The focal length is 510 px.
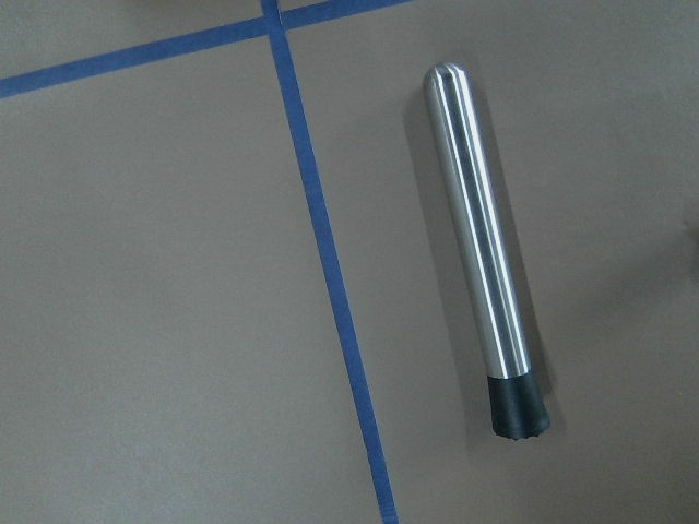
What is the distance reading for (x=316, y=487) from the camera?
1.014ft

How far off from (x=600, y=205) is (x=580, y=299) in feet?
0.181

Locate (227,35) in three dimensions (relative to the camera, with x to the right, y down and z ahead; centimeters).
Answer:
(-6.6, -12.5, 27.6)

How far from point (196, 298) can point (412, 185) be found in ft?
0.460

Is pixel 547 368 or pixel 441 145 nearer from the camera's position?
pixel 441 145

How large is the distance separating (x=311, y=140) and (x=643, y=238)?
0.198 m

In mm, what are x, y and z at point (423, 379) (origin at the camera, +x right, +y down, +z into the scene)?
(43, 68, 301)

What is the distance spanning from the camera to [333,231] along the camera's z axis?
29.0 cm

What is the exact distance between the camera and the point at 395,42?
0.910 ft

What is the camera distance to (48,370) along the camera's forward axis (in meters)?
0.298

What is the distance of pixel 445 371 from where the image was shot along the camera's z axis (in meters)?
0.301

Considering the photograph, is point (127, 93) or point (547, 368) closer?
point (127, 93)

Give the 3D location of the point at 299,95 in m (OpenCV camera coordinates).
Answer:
(-0.028, -0.094, 0.281)

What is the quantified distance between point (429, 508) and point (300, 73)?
0.878 feet

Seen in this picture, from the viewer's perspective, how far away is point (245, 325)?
0.971 ft

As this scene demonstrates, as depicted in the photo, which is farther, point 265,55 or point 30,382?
point 30,382

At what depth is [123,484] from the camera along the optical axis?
307 mm

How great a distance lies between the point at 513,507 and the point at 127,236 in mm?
282

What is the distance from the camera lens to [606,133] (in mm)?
284

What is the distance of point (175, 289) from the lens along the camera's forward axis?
0.961ft

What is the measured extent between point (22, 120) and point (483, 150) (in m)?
0.253
